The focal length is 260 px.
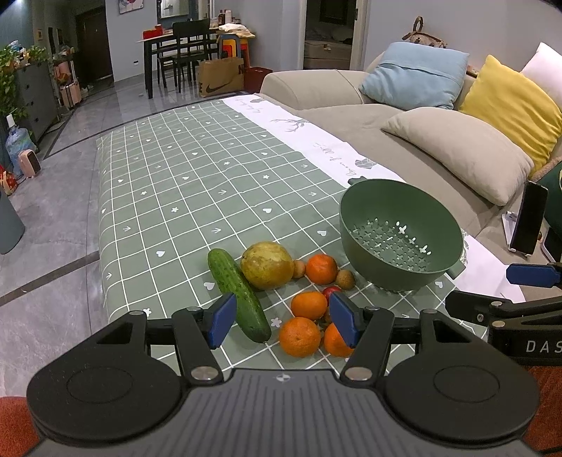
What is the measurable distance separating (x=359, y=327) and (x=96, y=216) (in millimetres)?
1359

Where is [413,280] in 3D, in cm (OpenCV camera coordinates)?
(15.6, 5.5, 28.2)

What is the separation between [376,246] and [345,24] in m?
5.239

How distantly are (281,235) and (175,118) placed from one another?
664 millimetres

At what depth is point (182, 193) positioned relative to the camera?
49.4 centimetres

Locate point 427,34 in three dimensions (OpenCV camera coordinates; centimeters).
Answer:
(77.0, -105.9, 92.0)

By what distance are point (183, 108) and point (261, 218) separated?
0.701 m

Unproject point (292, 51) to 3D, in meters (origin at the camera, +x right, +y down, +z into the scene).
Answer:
(0.101, -1.791, 2.109)

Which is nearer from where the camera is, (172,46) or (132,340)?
(132,340)

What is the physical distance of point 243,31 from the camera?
2.143 metres

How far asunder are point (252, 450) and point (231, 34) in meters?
3.033

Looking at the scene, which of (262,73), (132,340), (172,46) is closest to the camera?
(132,340)

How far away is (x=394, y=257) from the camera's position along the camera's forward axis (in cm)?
39.5

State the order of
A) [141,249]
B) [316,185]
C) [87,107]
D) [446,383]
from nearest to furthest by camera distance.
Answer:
[446,383] → [141,249] → [316,185] → [87,107]

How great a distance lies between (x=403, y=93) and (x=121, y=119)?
2.440 m

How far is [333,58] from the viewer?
3018 mm

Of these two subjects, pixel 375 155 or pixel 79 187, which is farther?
pixel 79 187

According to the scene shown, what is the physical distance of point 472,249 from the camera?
41.3cm

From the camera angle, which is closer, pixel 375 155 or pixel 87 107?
pixel 375 155

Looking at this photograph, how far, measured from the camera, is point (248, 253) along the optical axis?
1.052ft

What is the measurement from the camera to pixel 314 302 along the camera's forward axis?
297 mm

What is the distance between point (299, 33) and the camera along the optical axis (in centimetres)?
198.0

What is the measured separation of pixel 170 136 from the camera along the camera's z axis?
684 millimetres
